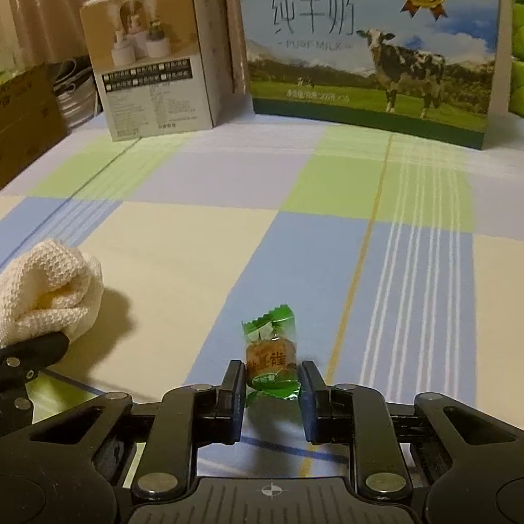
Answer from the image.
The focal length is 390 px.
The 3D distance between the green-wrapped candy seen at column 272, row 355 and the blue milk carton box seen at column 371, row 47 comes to 34 cm.
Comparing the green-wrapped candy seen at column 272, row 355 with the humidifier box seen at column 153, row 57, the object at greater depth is the humidifier box.
